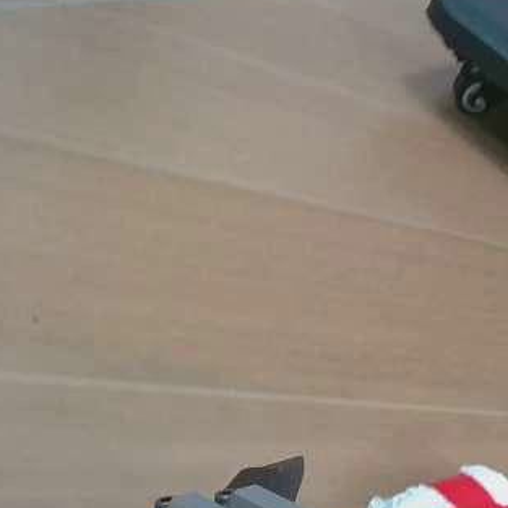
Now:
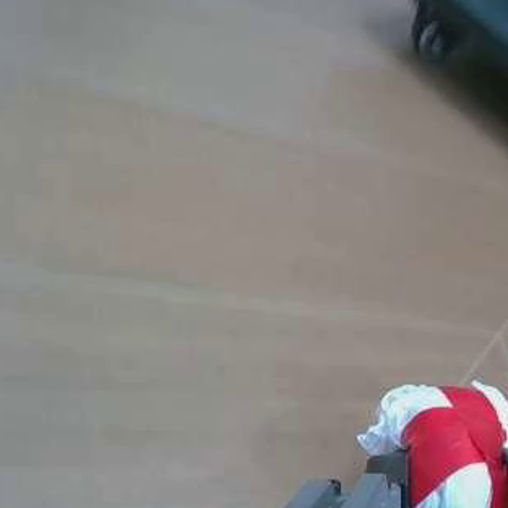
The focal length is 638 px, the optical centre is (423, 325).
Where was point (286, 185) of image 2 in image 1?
[342, 263]
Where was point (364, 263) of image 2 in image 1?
[427, 347]
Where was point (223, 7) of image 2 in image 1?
[265, 68]
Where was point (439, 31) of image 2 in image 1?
[481, 90]
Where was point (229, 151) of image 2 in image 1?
[283, 228]
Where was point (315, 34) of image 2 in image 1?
[357, 94]
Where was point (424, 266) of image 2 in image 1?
[486, 346]
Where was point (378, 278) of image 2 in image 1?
[442, 362]
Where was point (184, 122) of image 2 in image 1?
[236, 198]
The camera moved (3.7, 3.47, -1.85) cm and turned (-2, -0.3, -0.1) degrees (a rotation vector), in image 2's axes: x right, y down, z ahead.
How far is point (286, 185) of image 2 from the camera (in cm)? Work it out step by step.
Match in image 1: (342, 263)
Lens distortion: small
With the camera's turn undone = (342, 263) rotated by (2, 0.3, 0.1) degrees = (345, 240)
Shift in x = 345 - 286 = 59 px
Pixels from centre = 345 - 423 = -78 px
Depth = (focal length * move right - pixels from centre * move ahead) / shift = (638 * 3.7 - (-78) * (-1.85)) / 59 = (2360.6 - 144.3) / 59 = 2216.3 / 59 = 37.6 cm
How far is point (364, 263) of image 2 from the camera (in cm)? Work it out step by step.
Match in image 1: (427, 347)
Lens distortion: small
With the camera's turn undone = (427, 347) rotated by (2, 0.3, 0.1) degrees = (430, 325)
Shift in x = 430 - 364 = 66 px
Pixels from centre = 430 - 423 = 7 px
Depth = (focal length * move right - pixels from centre * move ahead) / shift = (638 * 3.7 - 7 * (-1.85)) / 66 = (2360.6 - (-12.95)) / 66 = 2373.55 / 66 = 36.0 cm
